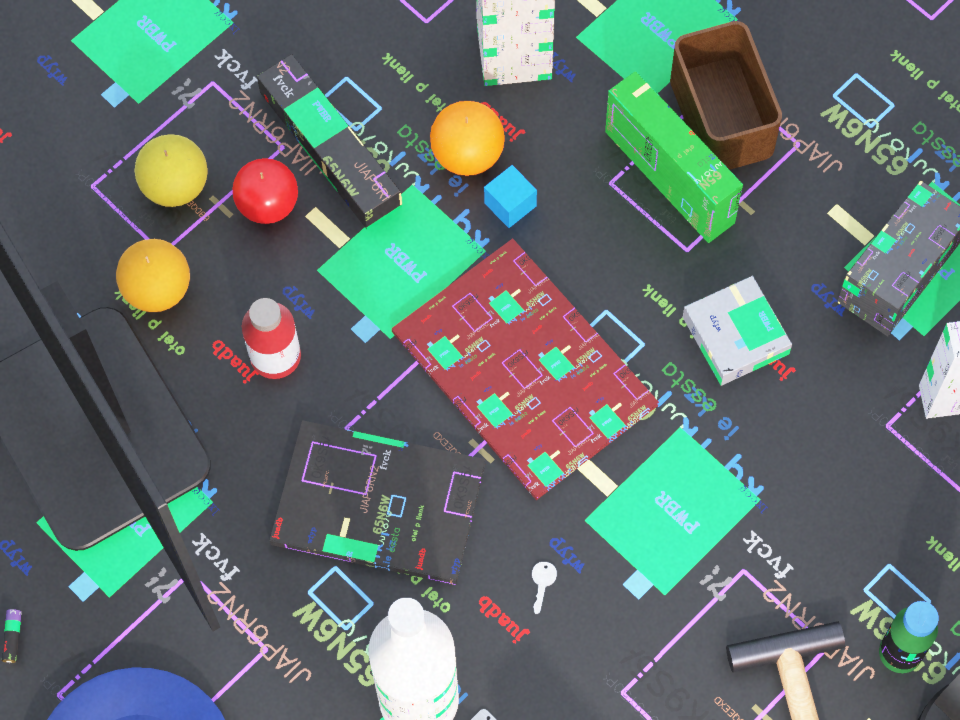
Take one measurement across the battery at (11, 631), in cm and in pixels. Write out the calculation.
Physical size ≈ 5.2 cm
Edge pixels: (8, 662), (14, 609)
Apparent size = √((14 - 8)² + (662 - 609)²) = 53 px
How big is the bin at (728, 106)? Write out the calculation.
Physical size ≈ 14.8 cm
Edge pixels: (699, 30), (751, 163)
Apparent size = √((751 - 699)² + (163 - 30)²) = 143 px
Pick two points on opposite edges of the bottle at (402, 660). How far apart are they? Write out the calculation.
Physical size ≈ 7.4 cm
Edge pixels: (370, 663), (454, 656)
Apparent size = √((454 - 370)² + (663 - 656)²) = 84 px
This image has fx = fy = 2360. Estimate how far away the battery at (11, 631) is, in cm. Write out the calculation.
Distance = focal length · physical size / apparent size = 2360 · 5.2 / 53 = 231.5 cm
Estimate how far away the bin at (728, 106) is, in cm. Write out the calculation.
Distance = focal length · physical size / apparent size = 2360 · 14.8 / 143 = 244.3 cm
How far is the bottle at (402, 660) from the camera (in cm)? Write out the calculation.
Distance = focal length · physical size / apparent size = 2360 · 7.4 / 84 = 207.9 cm
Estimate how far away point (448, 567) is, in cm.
229.2
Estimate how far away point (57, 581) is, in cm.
230.7
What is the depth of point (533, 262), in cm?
241.5
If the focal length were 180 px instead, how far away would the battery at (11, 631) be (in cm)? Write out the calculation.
Distance = focal length · physical size / apparent size = 180 · 5.2 / 53 = 17.7 cm
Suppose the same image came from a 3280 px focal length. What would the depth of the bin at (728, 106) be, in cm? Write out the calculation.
Distance = focal length · physical size / apparent size = 3280 · 14.8 / 143 = 339.5 cm
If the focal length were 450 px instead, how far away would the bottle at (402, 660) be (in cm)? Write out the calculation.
Distance = focal length · physical size / apparent size = 450 · 7.4 / 84 = 39.6 cm
